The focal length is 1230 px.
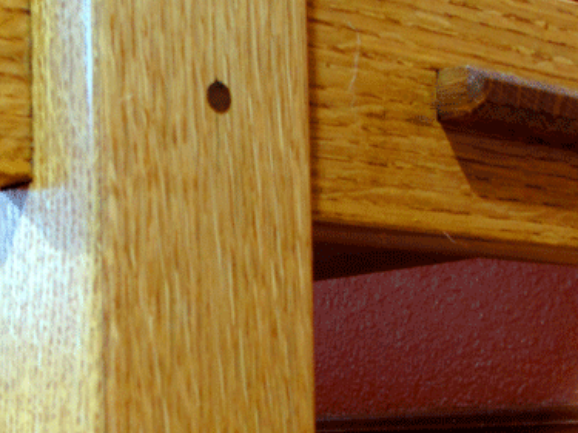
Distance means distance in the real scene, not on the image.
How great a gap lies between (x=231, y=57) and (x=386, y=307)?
105 cm

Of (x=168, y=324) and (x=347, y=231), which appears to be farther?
(x=347, y=231)

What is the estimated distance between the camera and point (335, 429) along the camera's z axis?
1.52 m

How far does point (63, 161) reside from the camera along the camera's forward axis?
1.49ft

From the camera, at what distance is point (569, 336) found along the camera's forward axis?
129 cm

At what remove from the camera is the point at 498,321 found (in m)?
1.37

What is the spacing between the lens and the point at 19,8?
0.47m

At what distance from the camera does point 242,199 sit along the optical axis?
47cm

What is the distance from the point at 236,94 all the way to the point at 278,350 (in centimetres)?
10

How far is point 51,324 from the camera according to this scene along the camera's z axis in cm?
45

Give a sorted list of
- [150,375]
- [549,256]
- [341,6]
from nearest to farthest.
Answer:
[150,375] → [341,6] → [549,256]

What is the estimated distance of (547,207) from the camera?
2.02 ft

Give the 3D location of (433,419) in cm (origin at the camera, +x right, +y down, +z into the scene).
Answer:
(17, 24, 141)

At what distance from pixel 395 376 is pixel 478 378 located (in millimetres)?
125

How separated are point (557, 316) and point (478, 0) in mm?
774

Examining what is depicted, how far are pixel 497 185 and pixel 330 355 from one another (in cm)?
100

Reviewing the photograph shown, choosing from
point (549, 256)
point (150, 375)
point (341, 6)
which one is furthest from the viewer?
point (549, 256)

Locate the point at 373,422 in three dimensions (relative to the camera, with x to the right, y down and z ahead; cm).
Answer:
(10, 25, 148)

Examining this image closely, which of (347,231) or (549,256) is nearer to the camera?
(347,231)

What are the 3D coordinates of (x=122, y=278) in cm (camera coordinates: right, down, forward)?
(-6, 2, 44)

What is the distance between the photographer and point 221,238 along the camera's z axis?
46 centimetres

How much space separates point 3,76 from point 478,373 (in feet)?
3.30
